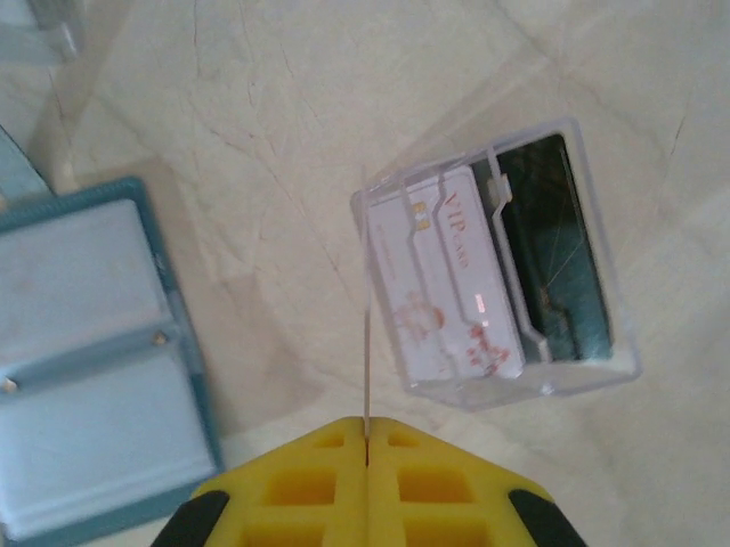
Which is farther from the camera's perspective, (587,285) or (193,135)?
(193,135)

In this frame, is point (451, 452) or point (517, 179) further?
point (517, 179)

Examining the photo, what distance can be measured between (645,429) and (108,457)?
26.8cm

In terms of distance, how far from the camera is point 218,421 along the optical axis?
8.72 inches

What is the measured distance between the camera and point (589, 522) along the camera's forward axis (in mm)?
238

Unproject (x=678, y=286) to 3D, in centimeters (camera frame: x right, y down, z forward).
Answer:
(16.9, 0.6, 23.6)

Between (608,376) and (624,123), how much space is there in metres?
0.138

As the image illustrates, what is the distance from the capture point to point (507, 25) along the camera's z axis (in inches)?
8.80

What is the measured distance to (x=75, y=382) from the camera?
0.201 metres

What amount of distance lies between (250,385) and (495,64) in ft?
0.664

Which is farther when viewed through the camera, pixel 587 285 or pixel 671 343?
pixel 671 343

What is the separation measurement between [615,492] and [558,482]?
33mm

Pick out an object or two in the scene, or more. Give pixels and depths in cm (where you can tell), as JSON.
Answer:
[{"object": "pinkish-white credit card", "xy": [451, 284], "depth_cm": 19.3}, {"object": "clear plastic rectangular box", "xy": [559, 377]}]

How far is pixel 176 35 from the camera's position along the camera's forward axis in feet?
0.698

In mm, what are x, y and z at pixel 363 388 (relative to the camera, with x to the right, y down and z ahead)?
(2, 57, 226)

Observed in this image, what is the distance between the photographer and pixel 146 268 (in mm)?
208

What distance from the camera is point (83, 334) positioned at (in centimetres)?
20.7

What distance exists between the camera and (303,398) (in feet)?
0.735
